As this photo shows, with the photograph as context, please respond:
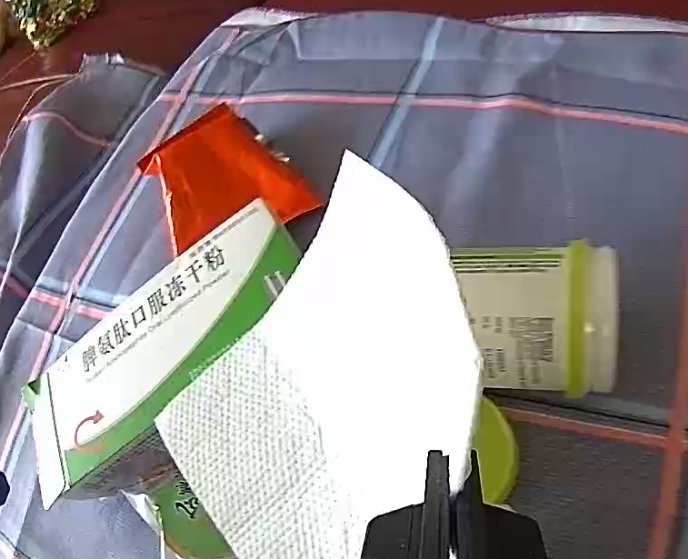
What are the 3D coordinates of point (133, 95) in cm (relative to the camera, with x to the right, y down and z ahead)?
(-20.9, -17.8, 49.8)

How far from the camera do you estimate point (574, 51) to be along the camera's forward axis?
0.282 metres

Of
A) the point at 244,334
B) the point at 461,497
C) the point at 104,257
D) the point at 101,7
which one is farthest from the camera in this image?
the point at 101,7

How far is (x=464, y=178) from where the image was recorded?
0.265 m

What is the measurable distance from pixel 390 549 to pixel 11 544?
0.276 meters

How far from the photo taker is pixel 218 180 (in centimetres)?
29.2

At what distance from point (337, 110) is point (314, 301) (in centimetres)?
17.1

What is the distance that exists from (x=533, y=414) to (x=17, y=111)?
618 mm

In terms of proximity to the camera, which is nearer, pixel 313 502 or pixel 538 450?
pixel 313 502

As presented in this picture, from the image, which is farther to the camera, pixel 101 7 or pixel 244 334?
pixel 101 7

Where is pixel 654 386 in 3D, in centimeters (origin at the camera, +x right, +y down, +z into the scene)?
(11.6, 4.0, 18.5)

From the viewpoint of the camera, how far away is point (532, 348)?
16.6 centimetres

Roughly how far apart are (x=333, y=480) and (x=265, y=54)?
309 mm

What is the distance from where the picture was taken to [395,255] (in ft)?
0.490

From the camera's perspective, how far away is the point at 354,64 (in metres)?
0.342

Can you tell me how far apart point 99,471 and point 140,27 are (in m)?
0.524

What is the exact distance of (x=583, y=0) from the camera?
393 mm

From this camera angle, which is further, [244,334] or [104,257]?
[104,257]

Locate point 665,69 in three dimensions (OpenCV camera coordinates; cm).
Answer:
(17.1, -12.2, 25.8)

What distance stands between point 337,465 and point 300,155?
192 mm

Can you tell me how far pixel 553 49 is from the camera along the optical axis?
28.8 cm

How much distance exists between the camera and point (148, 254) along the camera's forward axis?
1.028ft

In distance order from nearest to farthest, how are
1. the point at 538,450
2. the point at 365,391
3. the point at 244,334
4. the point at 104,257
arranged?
1. the point at 365,391
2. the point at 538,450
3. the point at 244,334
4. the point at 104,257
